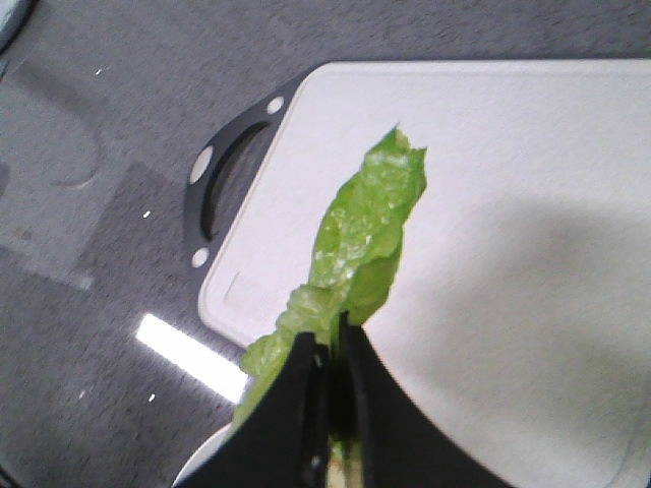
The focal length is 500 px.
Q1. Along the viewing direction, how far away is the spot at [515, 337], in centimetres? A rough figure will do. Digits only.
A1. 24

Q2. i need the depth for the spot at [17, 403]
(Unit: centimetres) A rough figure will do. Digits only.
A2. 49

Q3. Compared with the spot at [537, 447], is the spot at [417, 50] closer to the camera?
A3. no

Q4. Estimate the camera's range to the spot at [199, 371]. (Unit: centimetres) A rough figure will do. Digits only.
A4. 37

